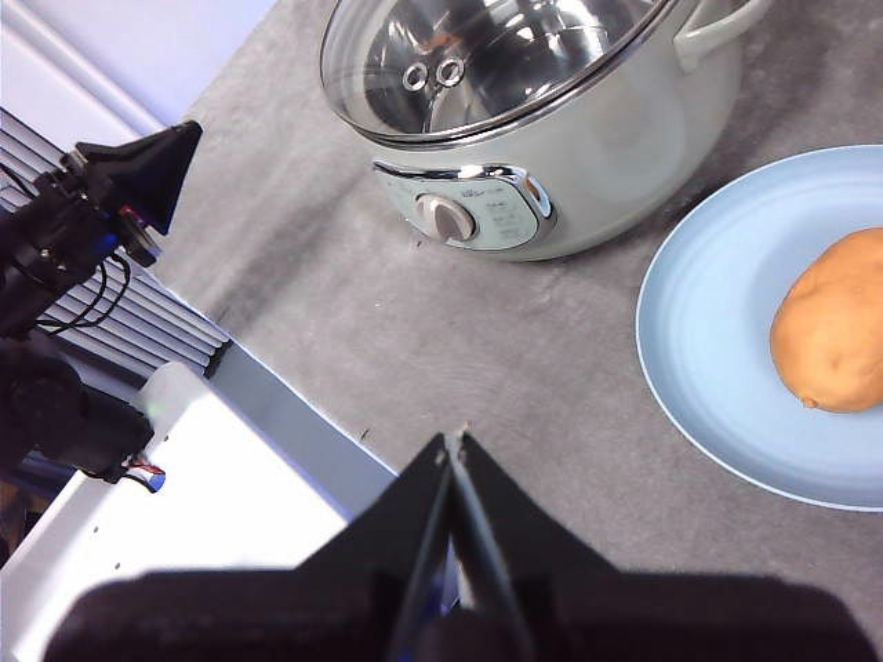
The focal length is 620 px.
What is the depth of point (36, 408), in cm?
43.8
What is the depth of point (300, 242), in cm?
57.1
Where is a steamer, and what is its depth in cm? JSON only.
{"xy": [552, 152], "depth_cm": 32.7}
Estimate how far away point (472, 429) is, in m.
0.403
